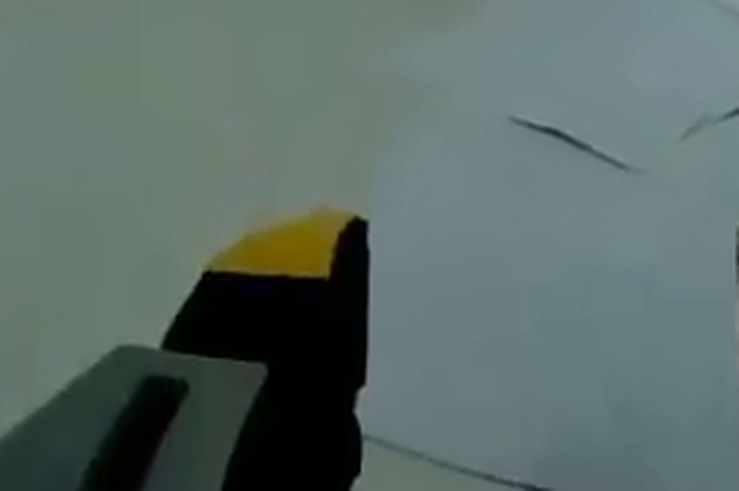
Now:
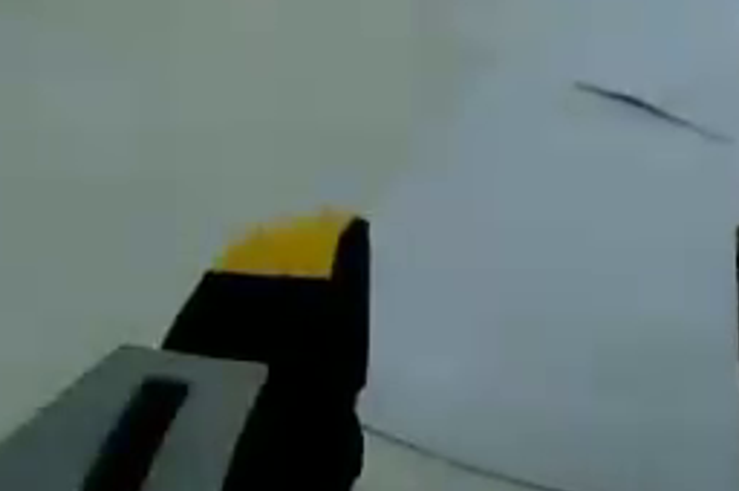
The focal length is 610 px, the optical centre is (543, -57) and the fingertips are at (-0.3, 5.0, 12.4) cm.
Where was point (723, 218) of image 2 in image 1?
[668, 241]
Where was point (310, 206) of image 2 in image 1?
[301, 210]
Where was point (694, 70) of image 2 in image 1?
[624, 107]
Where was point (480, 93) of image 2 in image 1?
[422, 124]
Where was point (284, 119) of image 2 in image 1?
[245, 142]
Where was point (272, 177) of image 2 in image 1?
[236, 194]
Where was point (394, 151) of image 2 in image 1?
[343, 173]
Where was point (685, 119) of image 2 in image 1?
[606, 153]
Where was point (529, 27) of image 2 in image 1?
[472, 64]
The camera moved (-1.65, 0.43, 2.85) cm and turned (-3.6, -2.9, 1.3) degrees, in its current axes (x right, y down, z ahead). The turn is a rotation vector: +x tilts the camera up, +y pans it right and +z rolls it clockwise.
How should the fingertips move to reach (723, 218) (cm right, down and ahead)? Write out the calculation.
In image 1: (668, 241)
Lens distortion: too large to triangulate
Depth by eye ≈ 21.0 cm
Right of the camera ≈ 6.9 cm
Down from the camera ≈ 10.6 cm
Offset = (right, down, depth) - fingertips = (6.9, 10.6, 21.0) - (-0.3, 5.0, 12.4) = (7.2, 5.6, 8.6) cm
Is that point where the fingertips would close? no
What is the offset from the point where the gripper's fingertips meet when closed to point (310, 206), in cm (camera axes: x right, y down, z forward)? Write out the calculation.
In image 1: (301, 210)
Lens distortion: too large to triangulate
Depth by eye ≈ 21.2 cm
Right of the camera ≈ -9.2 cm
Down from the camera ≈ 10.4 cm
Offset = (right, down, depth) - fingertips = (-9.2, 10.4, 21.2) - (-0.3, 5.0, 12.4) = (-8.9, 5.4, 8.8) cm
Is that point where the fingertips would close? no
